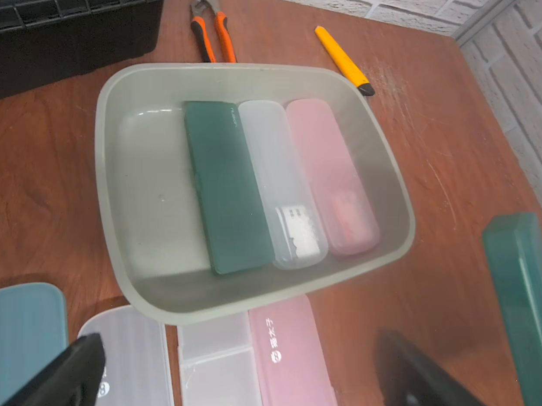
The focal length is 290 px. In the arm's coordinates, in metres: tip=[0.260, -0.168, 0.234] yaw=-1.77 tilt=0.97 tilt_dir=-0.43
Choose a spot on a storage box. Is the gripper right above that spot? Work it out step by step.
Storage box: pixel (150, 215)
Where the gripper would land: (170, 334)
Error right in the image ≈ -0.033 m
Error up in the image ≈ 0.110 m
Image right, in the arm's axes = (cos(yaw), sin(yaw)) = (cos(-1.77), sin(-1.77)) = (-0.198, -0.980)
Image up, in the arm's axes = (-sin(yaw), cos(yaw)) = (0.980, -0.198)
Move = error right × image right + error up × image up = -0.033 × (-0.198, -0.980) + 0.110 × (0.980, -0.198) = (0.114, 0.011) m
Goal = tip + move = (0.260, -0.168) + (0.114, 0.011) = (0.374, -0.157) m
Length of the move = √(0.114² + 0.011²) = 0.115 m
Lined up (within 0.02 m)? 0.115 ≥ 0.02, so no
